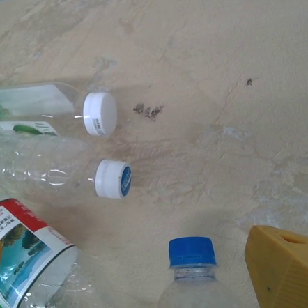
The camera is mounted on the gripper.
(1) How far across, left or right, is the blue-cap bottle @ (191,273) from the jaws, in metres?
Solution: Right: 0.044 metres
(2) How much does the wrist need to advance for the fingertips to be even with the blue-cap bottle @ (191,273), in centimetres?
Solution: 4.8 centimetres
